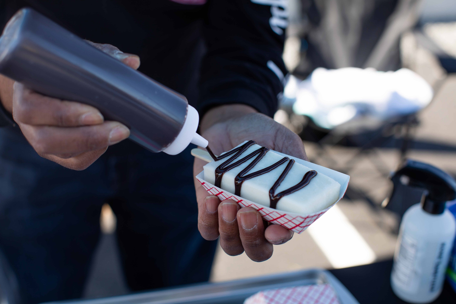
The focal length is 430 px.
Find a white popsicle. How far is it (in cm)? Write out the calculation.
Location: (263, 182)
Edge pixels: (203, 167), (337, 198)
Apparent size = sqrt((337 - 203)**2 + (198 - 167)**2) = 138 px
Real size ~ 12.3 cm
Distance from the camera = focal length * real size / apparent size = 430 * 12.3 / 138 = 38.3 cm
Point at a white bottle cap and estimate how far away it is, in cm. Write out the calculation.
Location: (187, 134)
Edge pixels: (175, 154), (197, 111)
Apparent size = sqrt((197 - 175)**2 + (154 - 111)**2) = 48 px
Real size ~ 4.0 cm
Distance from the camera = focal length * real size / apparent size = 430 * 4.0 / 48 = 35.8 cm
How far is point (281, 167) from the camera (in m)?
0.399
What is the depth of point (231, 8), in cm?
53.4
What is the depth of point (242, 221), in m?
0.343
